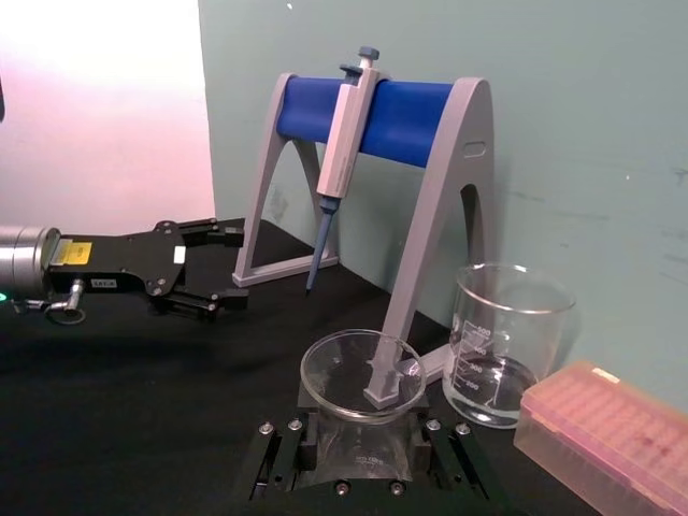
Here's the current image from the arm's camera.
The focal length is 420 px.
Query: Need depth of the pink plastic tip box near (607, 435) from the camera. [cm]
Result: The pink plastic tip box near (607, 435) is at a depth of 28.6 centimeters.
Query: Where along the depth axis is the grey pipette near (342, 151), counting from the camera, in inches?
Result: In this image, the depth of the grey pipette near (342, 151) is roughly 15.5 inches.
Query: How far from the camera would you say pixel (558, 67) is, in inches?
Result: Pixel (558, 67) lies at roughly 13.6 inches from the camera.
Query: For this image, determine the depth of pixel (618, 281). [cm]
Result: The camera sees pixel (618, 281) at a depth of 34.1 centimeters.
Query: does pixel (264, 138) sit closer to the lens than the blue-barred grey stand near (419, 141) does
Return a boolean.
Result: false
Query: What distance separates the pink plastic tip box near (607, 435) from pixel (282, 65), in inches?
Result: The 3D distance between the pink plastic tip box near (607, 435) and pixel (282, 65) comes to 26.2 inches.
